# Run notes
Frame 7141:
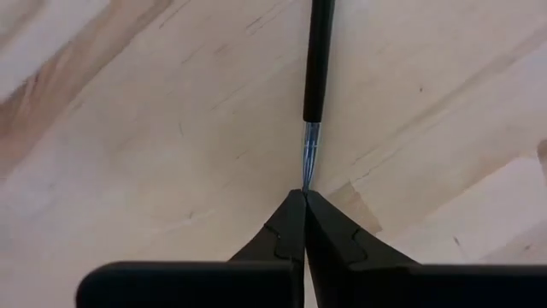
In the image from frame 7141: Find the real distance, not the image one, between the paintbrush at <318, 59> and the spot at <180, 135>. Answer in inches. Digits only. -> 1.9
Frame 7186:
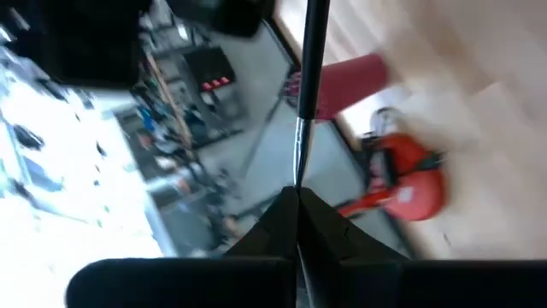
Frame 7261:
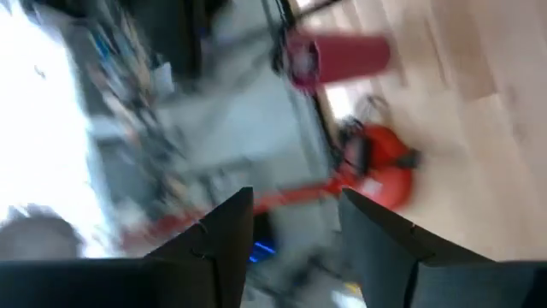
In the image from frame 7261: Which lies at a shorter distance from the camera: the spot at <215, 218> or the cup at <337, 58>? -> spot at <215, 218>
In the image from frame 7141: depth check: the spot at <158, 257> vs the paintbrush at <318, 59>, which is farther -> spot at <158, 257>
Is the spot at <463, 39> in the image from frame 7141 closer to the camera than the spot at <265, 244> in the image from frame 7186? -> No.
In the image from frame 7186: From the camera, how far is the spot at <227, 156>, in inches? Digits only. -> 151.2
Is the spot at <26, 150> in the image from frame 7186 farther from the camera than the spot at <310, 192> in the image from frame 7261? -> Yes.
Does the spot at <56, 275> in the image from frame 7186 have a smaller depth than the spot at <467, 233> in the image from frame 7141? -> No.
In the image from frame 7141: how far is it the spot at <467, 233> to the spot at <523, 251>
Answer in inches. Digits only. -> 1.4
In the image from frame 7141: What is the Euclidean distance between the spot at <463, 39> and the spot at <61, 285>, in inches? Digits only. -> 6.6
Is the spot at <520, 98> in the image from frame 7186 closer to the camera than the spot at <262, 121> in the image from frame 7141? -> No.
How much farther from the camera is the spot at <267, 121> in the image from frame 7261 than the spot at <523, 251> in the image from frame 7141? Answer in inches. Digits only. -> 98.0
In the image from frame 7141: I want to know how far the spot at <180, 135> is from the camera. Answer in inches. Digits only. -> 3.5
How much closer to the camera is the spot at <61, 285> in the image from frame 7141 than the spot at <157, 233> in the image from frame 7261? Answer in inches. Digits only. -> 12.9
